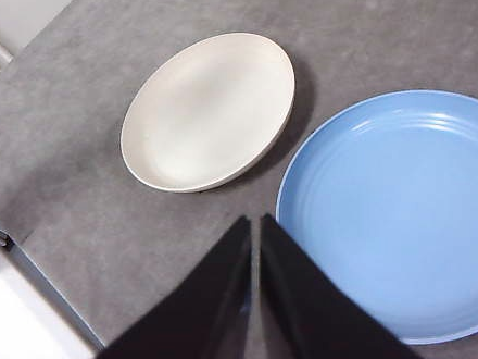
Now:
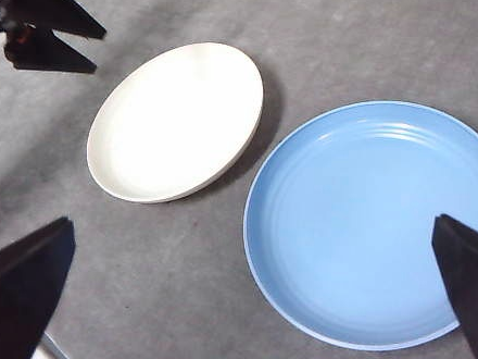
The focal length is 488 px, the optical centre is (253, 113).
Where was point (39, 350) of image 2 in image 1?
[77, 335]
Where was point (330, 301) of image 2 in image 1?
[365, 294]
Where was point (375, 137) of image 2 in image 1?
[410, 128]
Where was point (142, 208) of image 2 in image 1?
[176, 197]
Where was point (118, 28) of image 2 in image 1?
[150, 20]
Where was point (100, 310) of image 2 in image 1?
[135, 297]
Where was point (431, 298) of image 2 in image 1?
[472, 291]
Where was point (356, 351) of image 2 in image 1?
hidden
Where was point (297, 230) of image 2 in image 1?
[330, 221]
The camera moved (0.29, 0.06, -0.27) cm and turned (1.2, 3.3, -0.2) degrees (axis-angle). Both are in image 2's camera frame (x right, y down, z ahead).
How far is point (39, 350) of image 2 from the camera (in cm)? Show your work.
Same point in image 1: (77, 335)
Lens distortion: small
Without the rotation = (77, 335) rotated by (-1.2, -3.3, 0.2) degrees = (42, 352)
Disparity in x = 42 − 39 = 3 px, too small to triangulate
Depth ≈ 42.5 cm
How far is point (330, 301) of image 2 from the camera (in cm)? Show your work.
Same point in image 1: (365, 294)
Lens distortion: small
Without the rotation = (365, 294) rotated by (-1.2, -3.3, 0.2) degrees = (336, 304)
Disparity in x = 336 − 330 = 6 px, too small to triangulate
Depth ≈ 35.3 cm
